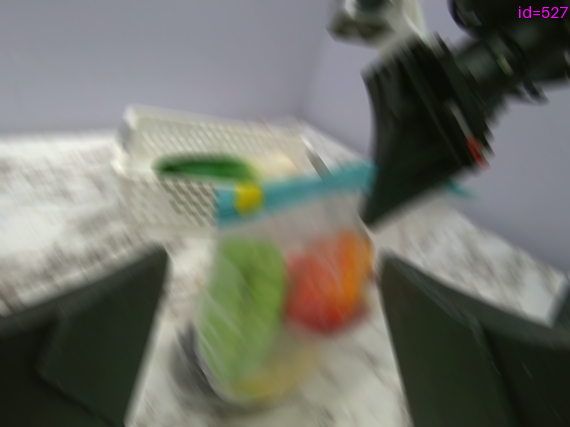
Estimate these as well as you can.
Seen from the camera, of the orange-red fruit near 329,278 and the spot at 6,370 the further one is the orange-red fruit near 329,278.
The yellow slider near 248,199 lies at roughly 157 millimeters from the camera.
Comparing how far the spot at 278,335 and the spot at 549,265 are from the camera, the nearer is the spot at 278,335.
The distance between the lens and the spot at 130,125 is 513 millimeters.
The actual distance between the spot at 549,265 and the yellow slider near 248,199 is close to 762 millimeters.
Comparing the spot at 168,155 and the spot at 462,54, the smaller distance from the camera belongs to the spot at 462,54.
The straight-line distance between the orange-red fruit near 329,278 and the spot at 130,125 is 407 millimeters.
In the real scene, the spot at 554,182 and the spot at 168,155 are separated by 702 millimeters, point to point.
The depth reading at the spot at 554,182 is 667 millimeters.
